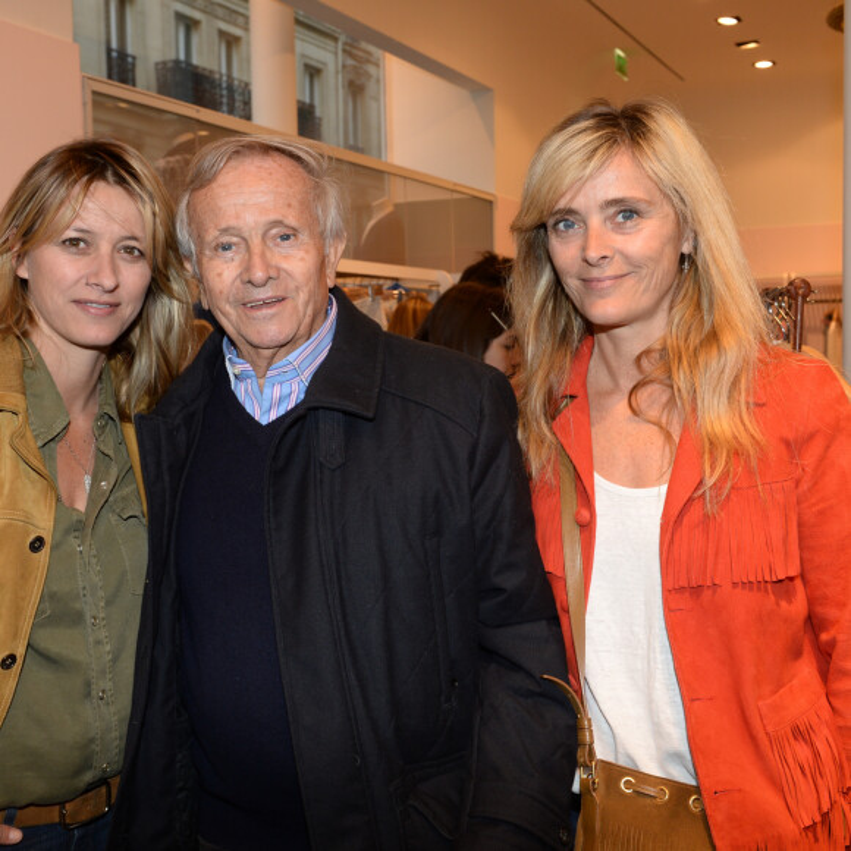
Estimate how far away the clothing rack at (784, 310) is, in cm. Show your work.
Opposite edges: (796, 277), (796, 351)
True size ≈ 23.6 cm
Apparent size = 351 - 277 = 74 px
Focal length ≈ 940 px
Distance = focal length * true size / apparent size = 940 * 23.6 / 74 = 299.8 cm
